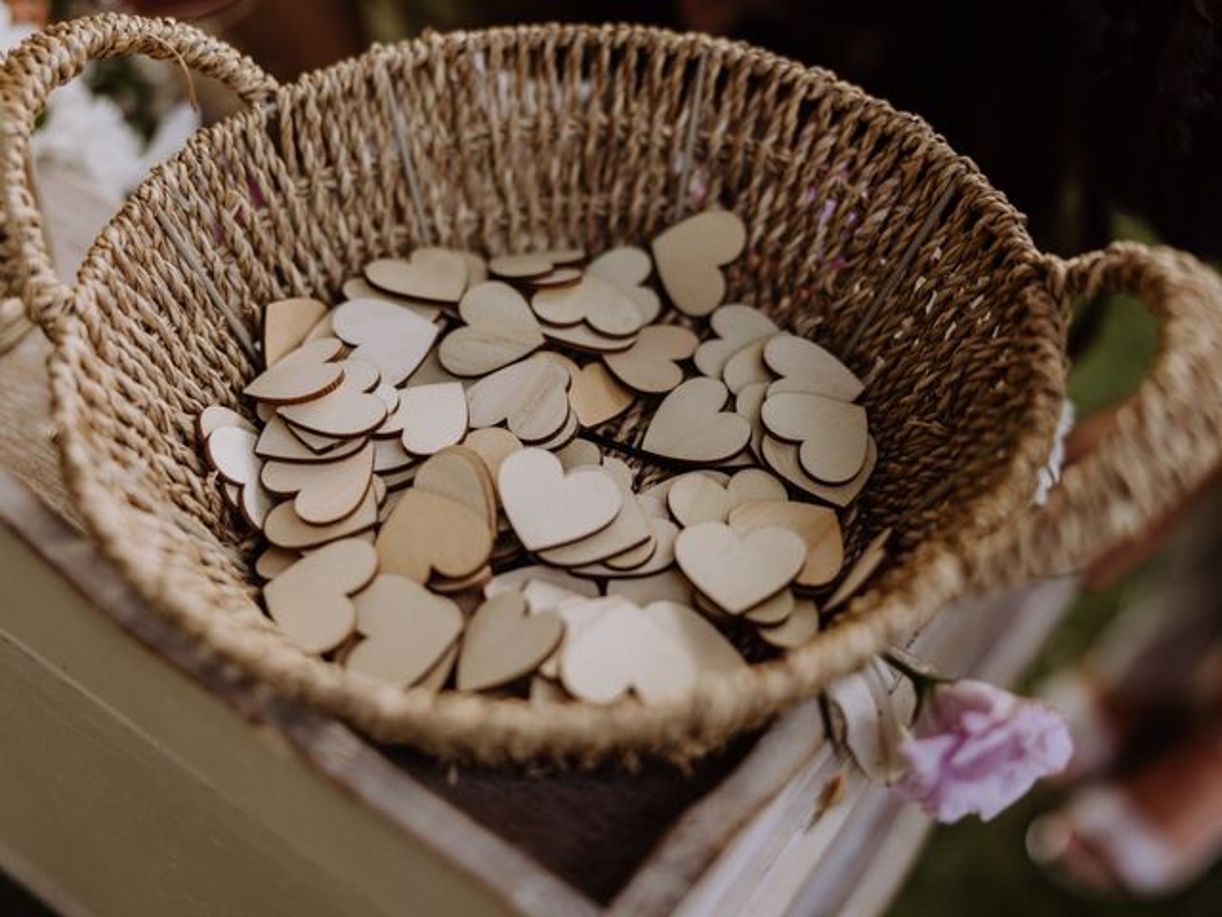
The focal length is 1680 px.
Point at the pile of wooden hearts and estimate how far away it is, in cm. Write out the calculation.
Location: (526, 503)
Edge pixels: (210, 463), (869, 474)
Size in the image = √((869 − 210)² + (474 − 463)²) = 659 px
Actual size ≈ 22.6 cm
Distance = focal length × actual size ÷ size in the image = 1680 × 22.6 ÷ 659 = 57.6 cm
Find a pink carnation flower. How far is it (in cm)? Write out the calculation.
Location: (980, 751)
Edge pixels: (892, 788), (1064, 721)
Size in the image = √((1064 − 892)² + (788 − 721)²) = 185 px
Actual size ≈ 5.6 cm
Distance = focal length × actual size ÷ size in the image = 1680 × 5.6 ÷ 185 = 50.9 cm
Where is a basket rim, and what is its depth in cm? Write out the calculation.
Location: (560, 721)
Edge pixels: (86, 514), (1026, 491)
Size in the image = √((1026 − 86)² + (514 − 491)²) = 940 px
Actual size ≈ 25.4 cm
Distance = focal length × actual size ÷ size in the image = 1680 × 25.4 ÷ 940 = 45.4 cm
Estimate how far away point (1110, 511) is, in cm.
44.0
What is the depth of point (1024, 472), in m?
0.489
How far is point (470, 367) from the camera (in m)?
0.614
